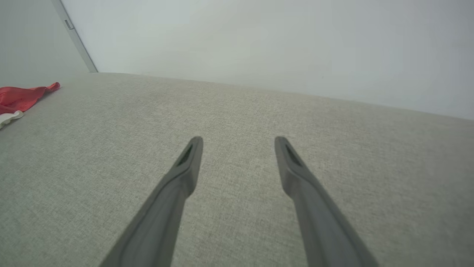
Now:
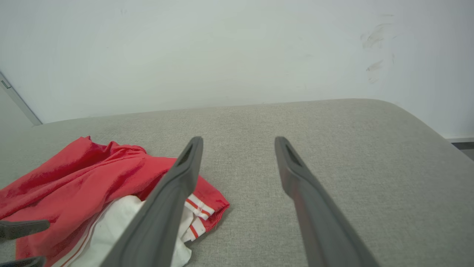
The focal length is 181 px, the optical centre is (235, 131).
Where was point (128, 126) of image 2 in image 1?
[179, 95]
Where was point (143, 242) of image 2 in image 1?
on the gripper
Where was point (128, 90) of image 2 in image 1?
[186, 51]
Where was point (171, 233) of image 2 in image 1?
on the gripper
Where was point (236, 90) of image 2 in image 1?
[322, 76]
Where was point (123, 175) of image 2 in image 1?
hidden
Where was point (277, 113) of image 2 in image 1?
[411, 128]
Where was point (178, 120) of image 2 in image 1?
[246, 103]
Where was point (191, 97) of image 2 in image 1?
[258, 73]
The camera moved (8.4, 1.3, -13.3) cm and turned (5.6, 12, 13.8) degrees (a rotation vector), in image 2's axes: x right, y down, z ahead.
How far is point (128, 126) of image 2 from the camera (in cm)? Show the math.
In image 1: (179, 95)
Lens distortion: small
Corrected for the turn = (179, 95) rotated by (-5.6, -12, -13.8) degrees = (129, 131)
Shift in y = 131 − 126 = 5 px, too small to triangulate
Estimated depth ≈ 43.2 cm
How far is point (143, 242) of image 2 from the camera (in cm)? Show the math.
In image 1: it moves with the camera, so can't triangulate
Estimated depth ≈ 5.4 cm
